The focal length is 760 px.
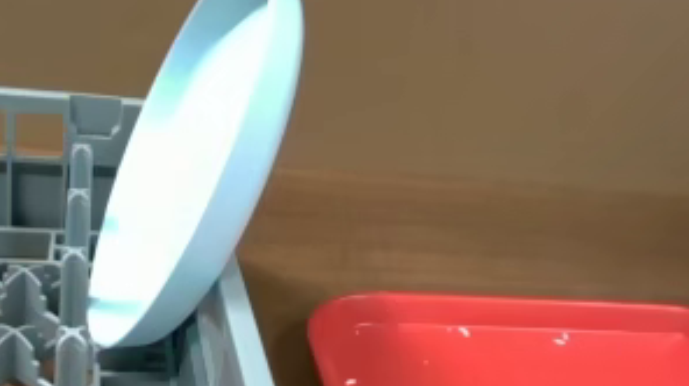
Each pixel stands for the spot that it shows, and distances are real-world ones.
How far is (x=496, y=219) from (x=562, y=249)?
5.6cm

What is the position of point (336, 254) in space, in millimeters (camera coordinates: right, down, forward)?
(-7, 43, 520)

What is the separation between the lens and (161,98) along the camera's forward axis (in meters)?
0.396

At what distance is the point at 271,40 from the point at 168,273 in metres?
0.086

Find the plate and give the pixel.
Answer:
[203,138]

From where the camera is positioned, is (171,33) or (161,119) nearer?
(161,119)

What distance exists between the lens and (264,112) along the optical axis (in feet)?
0.828

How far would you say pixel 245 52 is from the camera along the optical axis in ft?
1.149

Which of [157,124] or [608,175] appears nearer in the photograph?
[157,124]

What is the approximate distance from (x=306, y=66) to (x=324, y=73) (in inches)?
0.66

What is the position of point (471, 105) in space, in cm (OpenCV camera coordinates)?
(10.4, -7.2, 66.4)

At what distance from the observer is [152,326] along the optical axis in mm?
267

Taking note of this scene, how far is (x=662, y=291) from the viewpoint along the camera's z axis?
22.37 inches

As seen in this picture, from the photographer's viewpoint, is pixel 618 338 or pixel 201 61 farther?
pixel 618 338

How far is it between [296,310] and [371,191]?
197 millimetres

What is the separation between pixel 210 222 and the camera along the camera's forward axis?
0.247m

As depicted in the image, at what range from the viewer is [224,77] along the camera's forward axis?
360 millimetres

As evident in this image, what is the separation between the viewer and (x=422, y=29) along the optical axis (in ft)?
2.040
